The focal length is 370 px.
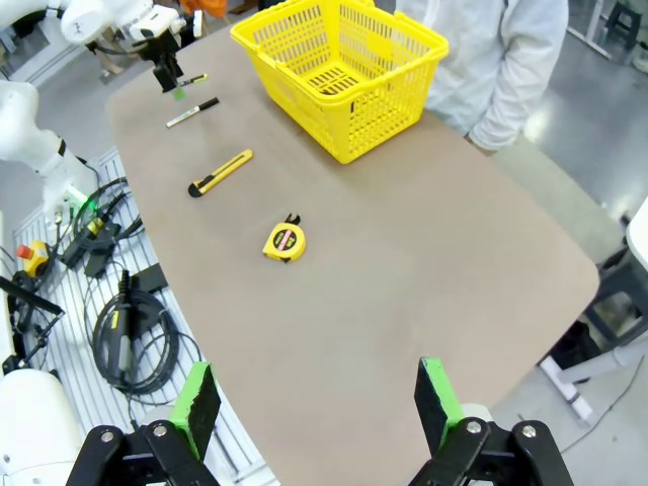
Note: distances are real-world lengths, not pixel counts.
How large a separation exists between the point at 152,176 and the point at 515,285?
80.6cm

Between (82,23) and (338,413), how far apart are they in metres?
0.794

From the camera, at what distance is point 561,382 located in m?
1.125

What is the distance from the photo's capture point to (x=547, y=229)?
495 mm

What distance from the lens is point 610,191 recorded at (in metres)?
1.380

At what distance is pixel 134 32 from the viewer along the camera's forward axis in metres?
0.543

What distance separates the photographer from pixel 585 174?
1451mm

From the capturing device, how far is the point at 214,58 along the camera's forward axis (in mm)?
987

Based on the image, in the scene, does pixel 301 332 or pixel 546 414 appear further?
pixel 546 414

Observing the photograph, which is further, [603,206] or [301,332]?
[603,206]

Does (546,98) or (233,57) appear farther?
(546,98)

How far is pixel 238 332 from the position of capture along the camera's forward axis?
0.591 meters

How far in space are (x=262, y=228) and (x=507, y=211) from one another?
0.423m

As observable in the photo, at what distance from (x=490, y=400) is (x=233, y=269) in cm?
46.8

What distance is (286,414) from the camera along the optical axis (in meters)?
0.510

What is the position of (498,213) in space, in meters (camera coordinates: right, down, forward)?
(0.290, -0.065, 0.534)

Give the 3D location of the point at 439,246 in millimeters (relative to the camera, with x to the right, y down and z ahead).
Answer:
(192, -12, 546)

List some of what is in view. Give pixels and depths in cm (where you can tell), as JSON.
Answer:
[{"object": "small rounded yellow tape measure", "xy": [285, 244], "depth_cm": 61.2}, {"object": "yellow lattice plastic basket", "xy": [344, 91]}]
